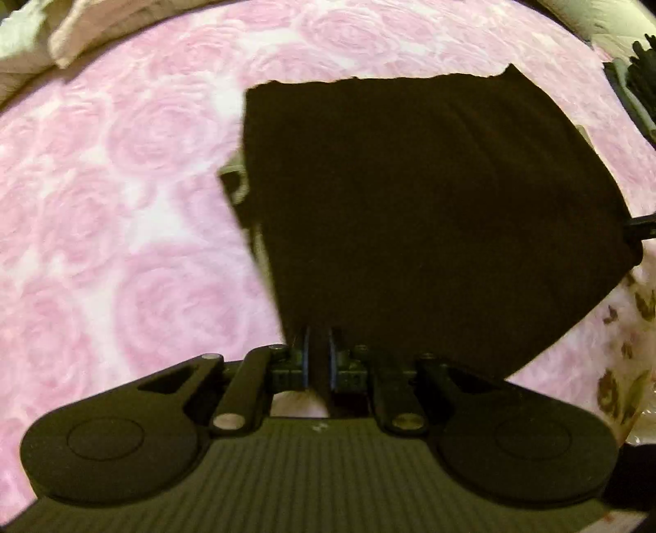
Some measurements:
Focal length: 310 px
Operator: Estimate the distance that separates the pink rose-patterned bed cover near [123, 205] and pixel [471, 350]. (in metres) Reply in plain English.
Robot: Approximately 0.287 metres.
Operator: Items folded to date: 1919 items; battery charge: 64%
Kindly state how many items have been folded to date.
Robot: 1919 items
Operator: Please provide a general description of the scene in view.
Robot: A gripper extends from the bottom of the view over a bed covered in pink and white rose-patterned fabric. A dark brown piece of cloth lies in the middle, with the gripper's fingers at its near edge. Other fabric items are visible near the edges of the view, including a dark glove-like item at the upper right.
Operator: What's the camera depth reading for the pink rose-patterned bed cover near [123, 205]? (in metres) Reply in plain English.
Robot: 0.215 metres or so.
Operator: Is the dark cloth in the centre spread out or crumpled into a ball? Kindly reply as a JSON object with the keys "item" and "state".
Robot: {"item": "dark cloth", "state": "spread out"}
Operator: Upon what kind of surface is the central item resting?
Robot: A bed with a floral cover
